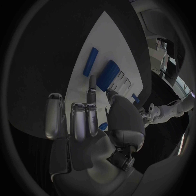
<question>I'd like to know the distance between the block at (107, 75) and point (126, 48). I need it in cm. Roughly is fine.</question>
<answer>around 10 cm</answer>
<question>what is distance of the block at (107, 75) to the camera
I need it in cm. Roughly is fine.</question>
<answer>around 12 cm</answer>
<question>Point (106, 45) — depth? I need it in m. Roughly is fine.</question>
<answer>around 0.11 m</answer>
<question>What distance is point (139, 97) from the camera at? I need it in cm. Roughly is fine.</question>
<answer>around 35 cm</answer>
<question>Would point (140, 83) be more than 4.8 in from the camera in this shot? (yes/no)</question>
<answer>yes</answer>
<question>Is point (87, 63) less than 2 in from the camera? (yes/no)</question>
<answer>no</answer>
